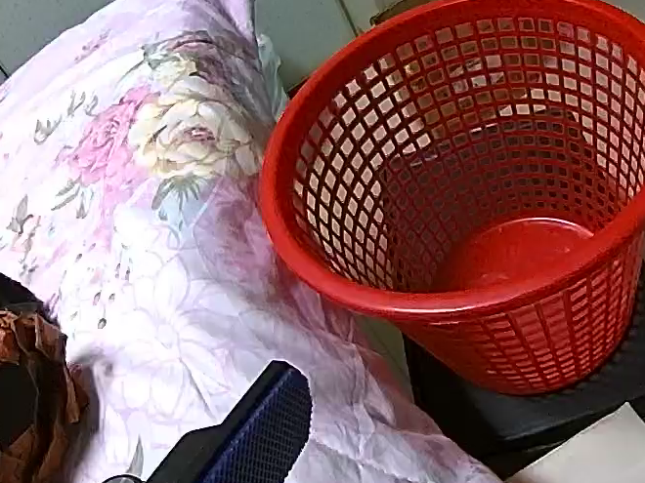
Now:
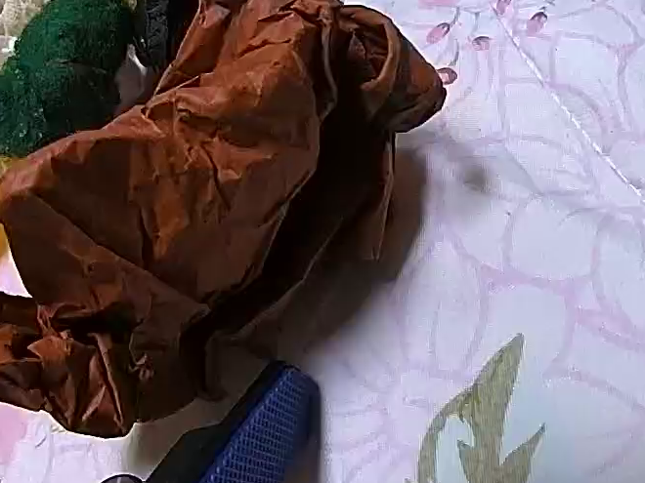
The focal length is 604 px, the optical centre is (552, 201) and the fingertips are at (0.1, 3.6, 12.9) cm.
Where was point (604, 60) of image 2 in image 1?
[149, 286]
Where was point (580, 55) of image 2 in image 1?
[141, 288]
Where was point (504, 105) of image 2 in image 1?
[119, 329]
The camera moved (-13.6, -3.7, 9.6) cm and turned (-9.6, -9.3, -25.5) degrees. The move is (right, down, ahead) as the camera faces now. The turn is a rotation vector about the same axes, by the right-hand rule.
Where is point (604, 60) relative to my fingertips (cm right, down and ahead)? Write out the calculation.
In image 1: (149, 286)
Lens distortion: too large to triangulate
Depth ≈ 13.6 cm
Right of the camera = (x − centre x) × depth ÷ focal length = (604 − 552) × 13.6 ÷ 604 = 1.2 cm
Down from the camera = (y − centre y) × depth ÷ focal length = (60 − 201) × 13.6 ÷ 604 = -3.2 cm
Offset = (right, down, depth) − fingertips = (1.2, -3.2, 13.6) − (0.1, 3.6, 12.9) = (1.1, -6.8, 0.7) cm
Is that point where the fingertips would close? no
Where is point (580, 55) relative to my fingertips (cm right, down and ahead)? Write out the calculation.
In image 1: (141, 288)
Lens distortion: too large to triangulate
Depth ≈ 13.8 cm
Right of the camera = (x − centre x) × depth ÷ focal length = (580 − 552) × 13.8 ÷ 604 = 0.6 cm
Down from the camera = (y − centre y) × depth ÷ focal length = (55 − 201) × 13.8 ÷ 604 = -3.3 cm
Offset = (right, down, depth) − fingertips = (0.6, -3.3, 13.8) − (0.1, 3.6, 12.9) = (0.5, -6.9, 0.9) cm
Is that point where the fingertips would close? no
